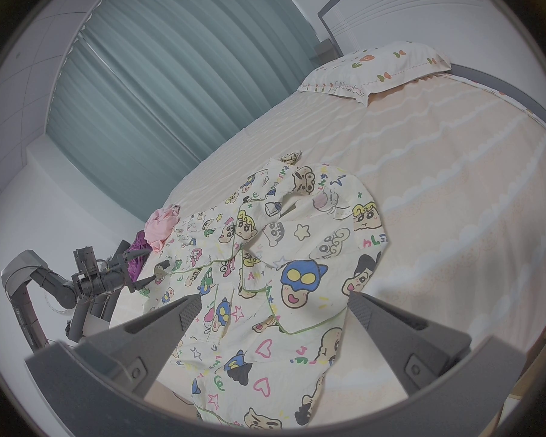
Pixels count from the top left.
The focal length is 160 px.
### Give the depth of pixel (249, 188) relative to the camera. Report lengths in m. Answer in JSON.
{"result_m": 0.351}

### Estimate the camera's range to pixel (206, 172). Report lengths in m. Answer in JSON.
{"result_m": 0.867}

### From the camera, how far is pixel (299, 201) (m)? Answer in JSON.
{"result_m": 0.227}

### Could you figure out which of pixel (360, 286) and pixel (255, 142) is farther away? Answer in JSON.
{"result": "pixel (255, 142)"}

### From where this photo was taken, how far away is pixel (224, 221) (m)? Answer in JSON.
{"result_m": 0.351}

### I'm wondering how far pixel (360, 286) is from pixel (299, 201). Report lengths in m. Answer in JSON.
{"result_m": 0.139}

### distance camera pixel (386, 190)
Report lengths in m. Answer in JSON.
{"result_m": 0.170}

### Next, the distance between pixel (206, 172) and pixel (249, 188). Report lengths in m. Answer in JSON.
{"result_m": 0.650}

